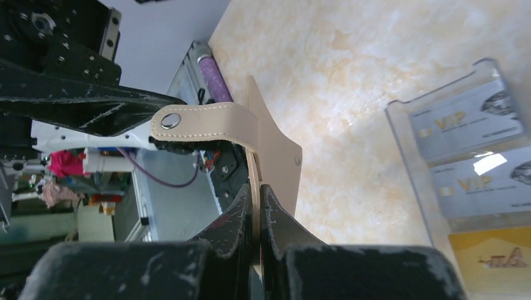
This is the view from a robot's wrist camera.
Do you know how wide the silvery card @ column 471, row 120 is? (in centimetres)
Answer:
5.6cm.
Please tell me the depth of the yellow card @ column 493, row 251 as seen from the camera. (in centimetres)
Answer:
24.3cm.
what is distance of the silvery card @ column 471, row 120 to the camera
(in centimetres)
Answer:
26.4cm.
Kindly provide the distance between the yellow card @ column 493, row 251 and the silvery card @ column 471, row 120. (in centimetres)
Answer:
12.4cm.
